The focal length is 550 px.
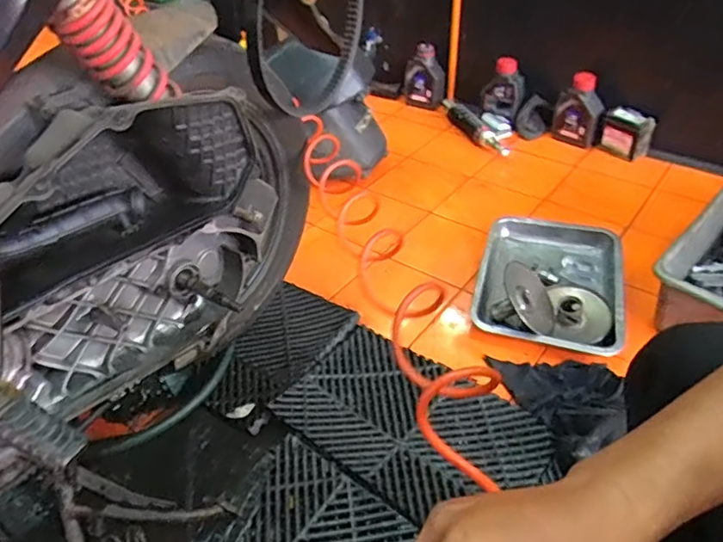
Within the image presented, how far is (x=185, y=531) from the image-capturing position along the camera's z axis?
0.75m

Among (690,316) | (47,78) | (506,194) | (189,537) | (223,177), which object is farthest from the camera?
(506,194)

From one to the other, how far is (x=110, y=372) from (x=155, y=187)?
0.24 m

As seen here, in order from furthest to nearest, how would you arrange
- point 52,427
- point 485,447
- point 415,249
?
point 415,249 → point 485,447 → point 52,427

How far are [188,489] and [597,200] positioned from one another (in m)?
1.15

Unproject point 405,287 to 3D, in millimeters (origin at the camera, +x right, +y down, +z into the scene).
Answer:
(93, 35, 1170)

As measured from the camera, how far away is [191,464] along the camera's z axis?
0.81m

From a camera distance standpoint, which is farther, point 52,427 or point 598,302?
point 598,302

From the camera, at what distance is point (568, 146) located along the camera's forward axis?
1.56m

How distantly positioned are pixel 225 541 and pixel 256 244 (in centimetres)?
40.5

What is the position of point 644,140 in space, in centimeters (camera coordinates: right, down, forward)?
(75.2, -34.7, 147.5)

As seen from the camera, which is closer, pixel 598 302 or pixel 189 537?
pixel 189 537

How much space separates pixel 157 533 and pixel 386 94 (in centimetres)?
155.8

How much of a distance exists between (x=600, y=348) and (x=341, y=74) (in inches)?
25.46

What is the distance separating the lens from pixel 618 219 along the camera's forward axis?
55.22 inches

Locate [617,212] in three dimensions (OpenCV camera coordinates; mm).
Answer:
(646, -149, 1400)

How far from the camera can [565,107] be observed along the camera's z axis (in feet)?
4.94

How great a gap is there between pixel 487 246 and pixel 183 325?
671 mm

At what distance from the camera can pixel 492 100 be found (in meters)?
1.64

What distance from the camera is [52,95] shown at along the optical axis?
0.58m

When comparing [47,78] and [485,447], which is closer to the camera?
[47,78]

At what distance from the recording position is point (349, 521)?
758 mm

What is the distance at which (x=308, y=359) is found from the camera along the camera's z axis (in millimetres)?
984
